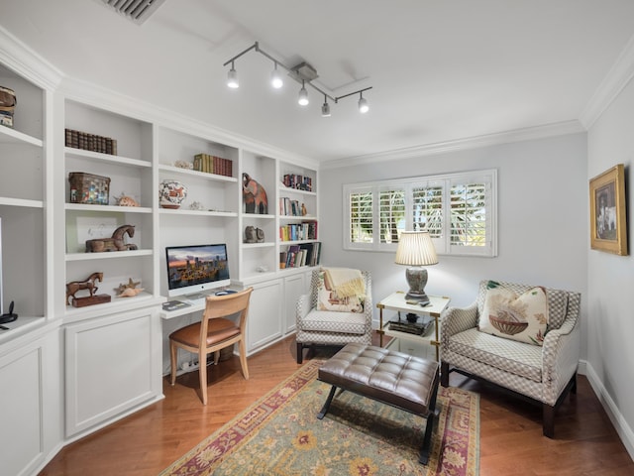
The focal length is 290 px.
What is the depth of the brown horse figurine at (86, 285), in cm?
208.6
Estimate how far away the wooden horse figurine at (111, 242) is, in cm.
218.5
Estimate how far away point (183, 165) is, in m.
2.63
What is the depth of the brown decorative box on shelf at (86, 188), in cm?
202.0
